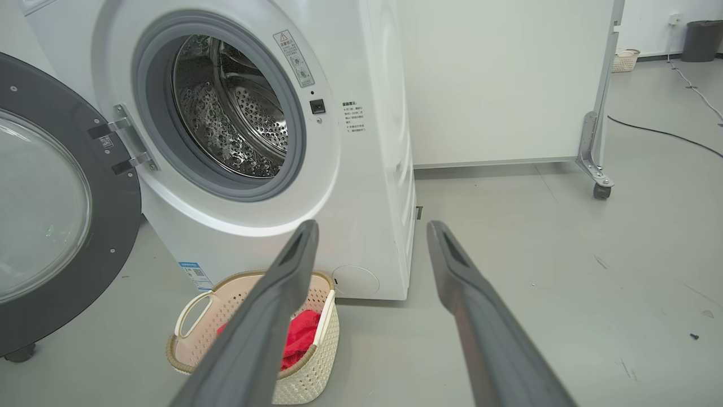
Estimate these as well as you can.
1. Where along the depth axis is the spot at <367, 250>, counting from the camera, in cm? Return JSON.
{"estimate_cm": 57.1}
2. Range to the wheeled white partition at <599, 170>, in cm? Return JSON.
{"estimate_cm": 88.5}
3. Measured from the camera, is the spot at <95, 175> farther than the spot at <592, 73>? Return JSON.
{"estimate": false}
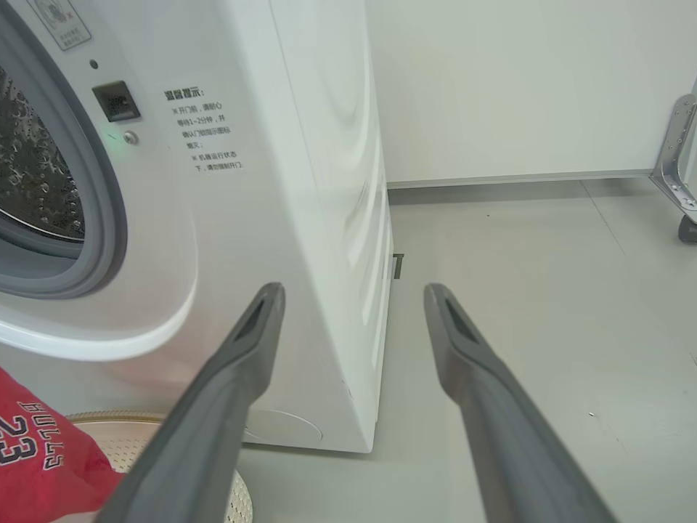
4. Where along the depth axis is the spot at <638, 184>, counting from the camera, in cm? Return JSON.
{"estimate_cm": 88.1}
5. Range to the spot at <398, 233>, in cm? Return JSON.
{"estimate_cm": 88.5}
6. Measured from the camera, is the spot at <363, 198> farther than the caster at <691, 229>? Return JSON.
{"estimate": false}
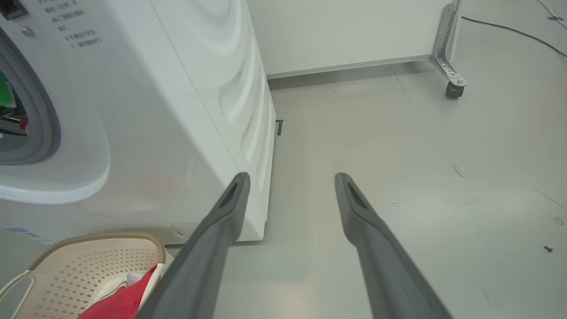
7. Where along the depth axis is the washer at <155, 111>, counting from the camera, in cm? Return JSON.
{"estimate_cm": 21.4}
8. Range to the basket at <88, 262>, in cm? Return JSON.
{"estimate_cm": 44.5}
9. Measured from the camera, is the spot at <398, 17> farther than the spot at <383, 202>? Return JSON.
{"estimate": true}
